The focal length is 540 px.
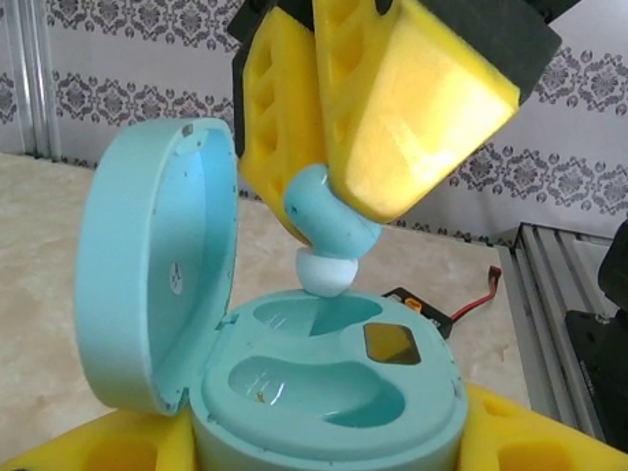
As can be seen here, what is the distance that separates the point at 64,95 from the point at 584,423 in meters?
0.784

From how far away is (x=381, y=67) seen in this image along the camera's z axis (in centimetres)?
9.5

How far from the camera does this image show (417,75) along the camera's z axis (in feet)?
0.314

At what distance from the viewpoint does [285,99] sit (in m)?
0.124

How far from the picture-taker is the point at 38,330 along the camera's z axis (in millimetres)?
452

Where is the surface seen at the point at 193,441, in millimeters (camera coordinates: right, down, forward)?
(-16, 27, 71)

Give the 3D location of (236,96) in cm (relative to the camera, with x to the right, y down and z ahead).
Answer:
(-2.1, -3.8, 14.8)

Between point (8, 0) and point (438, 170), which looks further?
point (8, 0)

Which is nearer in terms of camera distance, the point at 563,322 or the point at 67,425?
the point at 67,425

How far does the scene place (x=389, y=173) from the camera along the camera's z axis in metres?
0.100

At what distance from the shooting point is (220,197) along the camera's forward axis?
0.102m

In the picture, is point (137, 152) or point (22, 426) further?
point (22, 426)

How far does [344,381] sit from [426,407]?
0.015 metres

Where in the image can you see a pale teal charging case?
(331, 422)

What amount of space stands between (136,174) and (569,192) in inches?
29.50

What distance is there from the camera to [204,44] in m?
0.725

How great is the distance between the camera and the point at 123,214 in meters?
0.058

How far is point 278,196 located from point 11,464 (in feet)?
0.229
